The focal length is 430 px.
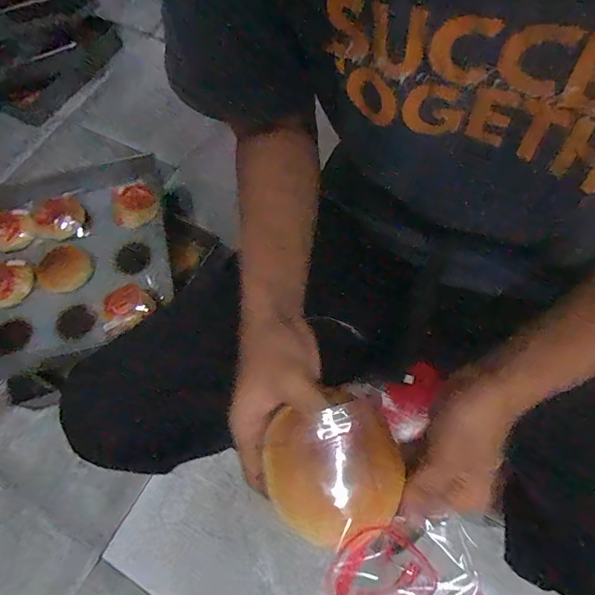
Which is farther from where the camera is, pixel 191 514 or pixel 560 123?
pixel 191 514

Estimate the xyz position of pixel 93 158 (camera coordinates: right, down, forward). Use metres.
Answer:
(-0.533, -0.363, 1.110)

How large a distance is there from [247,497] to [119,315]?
16.57 inches

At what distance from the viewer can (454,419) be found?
0.28 m

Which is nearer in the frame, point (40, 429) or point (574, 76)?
point (574, 76)

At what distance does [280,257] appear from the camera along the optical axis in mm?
354

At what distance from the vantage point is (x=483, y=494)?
270mm

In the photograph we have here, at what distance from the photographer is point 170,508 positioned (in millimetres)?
815

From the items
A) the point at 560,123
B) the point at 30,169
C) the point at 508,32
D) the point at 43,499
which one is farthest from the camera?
the point at 30,169

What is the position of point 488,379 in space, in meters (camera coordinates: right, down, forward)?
(0.128, 0.055, 0.284)

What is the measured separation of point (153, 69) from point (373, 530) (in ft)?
3.31

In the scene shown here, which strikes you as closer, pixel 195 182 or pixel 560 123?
pixel 560 123

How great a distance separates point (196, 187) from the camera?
102.9 cm

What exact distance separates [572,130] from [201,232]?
807 mm

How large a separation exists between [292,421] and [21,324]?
80.3cm

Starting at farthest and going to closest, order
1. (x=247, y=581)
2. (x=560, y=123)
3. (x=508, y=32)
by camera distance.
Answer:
(x=247, y=581) > (x=560, y=123) > (x=508, y=32)

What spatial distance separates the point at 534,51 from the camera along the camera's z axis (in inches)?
8.55

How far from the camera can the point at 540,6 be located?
0.20 metres

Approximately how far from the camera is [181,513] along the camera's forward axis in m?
0.81

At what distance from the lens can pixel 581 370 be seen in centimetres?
28.3

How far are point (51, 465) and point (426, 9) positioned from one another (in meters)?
0.98

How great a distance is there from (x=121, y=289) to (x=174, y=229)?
17.5cm

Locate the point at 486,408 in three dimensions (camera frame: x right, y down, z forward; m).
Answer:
(0.122, 0.072, 0.275)
